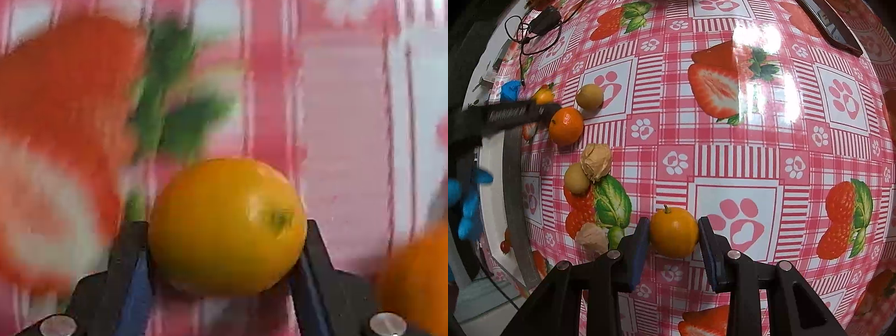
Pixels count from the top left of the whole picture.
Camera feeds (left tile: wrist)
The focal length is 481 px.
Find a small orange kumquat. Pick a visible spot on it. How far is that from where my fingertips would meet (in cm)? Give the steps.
Where the fingertips would meet: at (220, 240), depth ≈ 13.1 cm
Small orange kumquat: at (227, 225), depth ≈ 9.6 cm
Forward = object depth - fingertip depth = 9.6 - 13.1 = -3.5 cm
Right of the fingertips ≈ 0.2 cm
Down from the fingertips ≈ -1.3 cm
Straight-line distance = √(forward² + right² + down²) = √((-3.5)² + 0.2² + (-1.3)²) = 3.7 cm
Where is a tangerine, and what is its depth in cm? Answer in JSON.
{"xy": [447, 286], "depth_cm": 9.9}
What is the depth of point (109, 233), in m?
0.128
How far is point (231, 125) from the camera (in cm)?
13.0
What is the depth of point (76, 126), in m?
0.130
